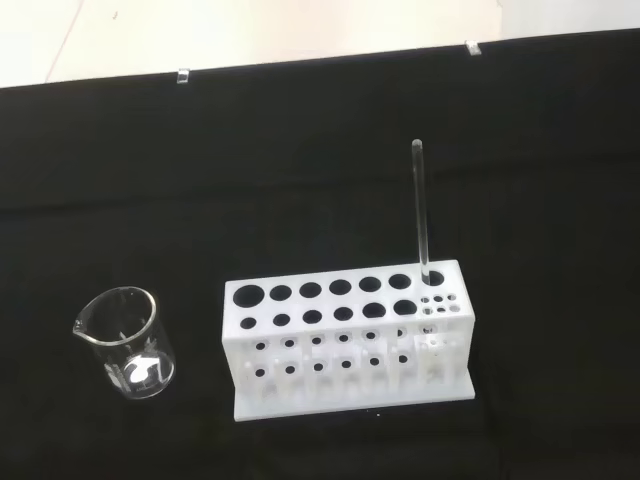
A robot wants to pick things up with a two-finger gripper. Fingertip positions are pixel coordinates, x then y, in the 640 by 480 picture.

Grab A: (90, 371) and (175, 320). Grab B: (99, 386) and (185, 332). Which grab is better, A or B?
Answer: A

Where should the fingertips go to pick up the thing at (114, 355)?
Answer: [[76, 357], [168, 312]]

